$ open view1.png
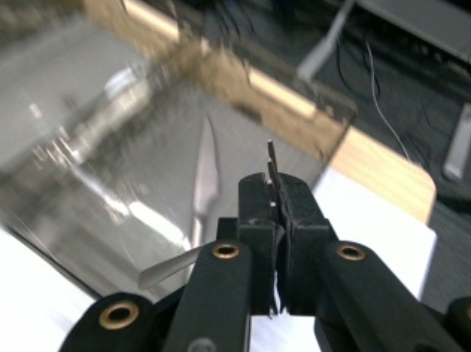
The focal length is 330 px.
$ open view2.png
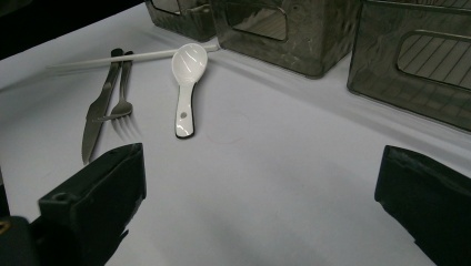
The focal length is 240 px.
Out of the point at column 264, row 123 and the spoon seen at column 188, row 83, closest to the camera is the point at column 264, row 123.
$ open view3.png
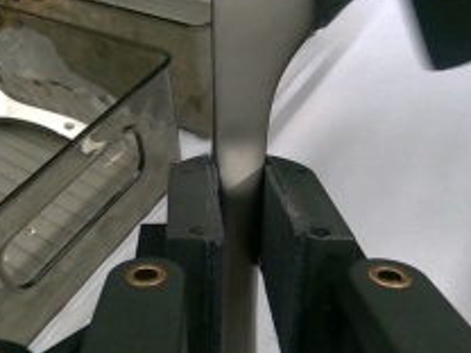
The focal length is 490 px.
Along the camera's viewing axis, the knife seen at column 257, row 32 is 9.9 centimeters out.
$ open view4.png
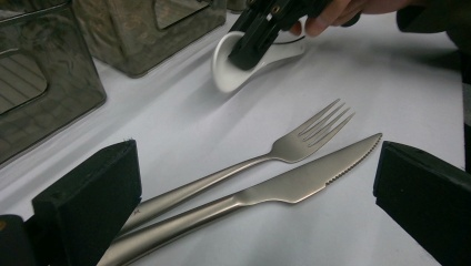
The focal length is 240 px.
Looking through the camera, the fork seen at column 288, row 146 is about 18.0 centimeters away.
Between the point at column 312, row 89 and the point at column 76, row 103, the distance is 19.9 centimeters.
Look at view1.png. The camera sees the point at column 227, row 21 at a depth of 158.8 centimeters.
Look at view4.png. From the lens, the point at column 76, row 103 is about 17.6 centimeters away.
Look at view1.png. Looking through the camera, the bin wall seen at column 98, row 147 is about 31.0 centimeters away.
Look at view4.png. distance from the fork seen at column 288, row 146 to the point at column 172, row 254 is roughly 10.5 centimeters
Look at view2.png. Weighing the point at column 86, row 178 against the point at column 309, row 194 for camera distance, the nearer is the point at column 86, row 178.
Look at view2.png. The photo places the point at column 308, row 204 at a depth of 14.7 centimeters.
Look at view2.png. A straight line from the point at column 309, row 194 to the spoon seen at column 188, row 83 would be 16.5 centimeters long.
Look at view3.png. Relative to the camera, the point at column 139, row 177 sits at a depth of 24.0 centimeters.
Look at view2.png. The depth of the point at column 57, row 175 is 20.8 centimeters.
